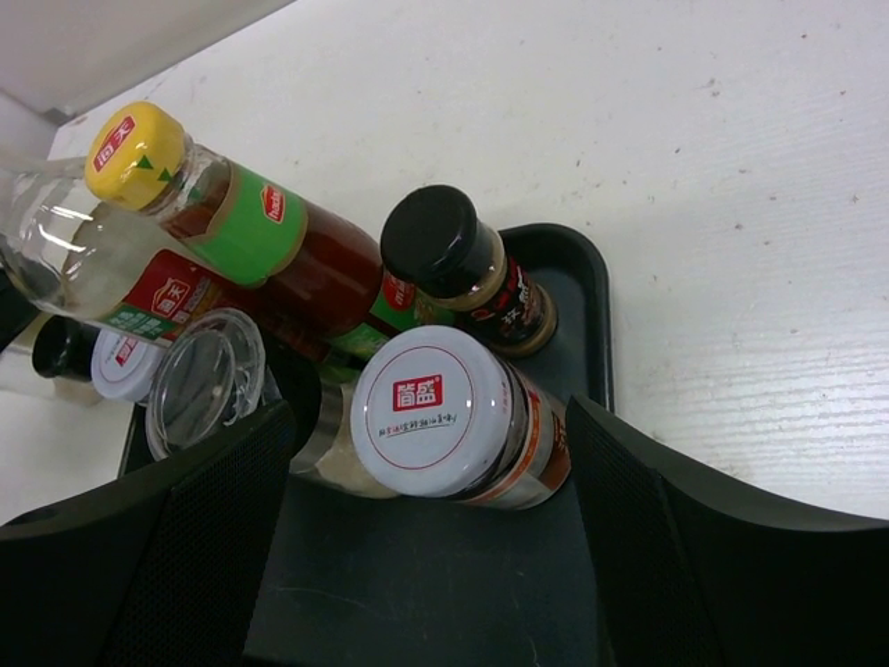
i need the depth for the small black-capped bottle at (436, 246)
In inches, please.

7.9 inches

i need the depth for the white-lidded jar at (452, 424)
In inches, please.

7.3 inches

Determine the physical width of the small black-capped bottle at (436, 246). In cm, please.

3.6 centimeters

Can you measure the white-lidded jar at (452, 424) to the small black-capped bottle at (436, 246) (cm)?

6.5 centimeters

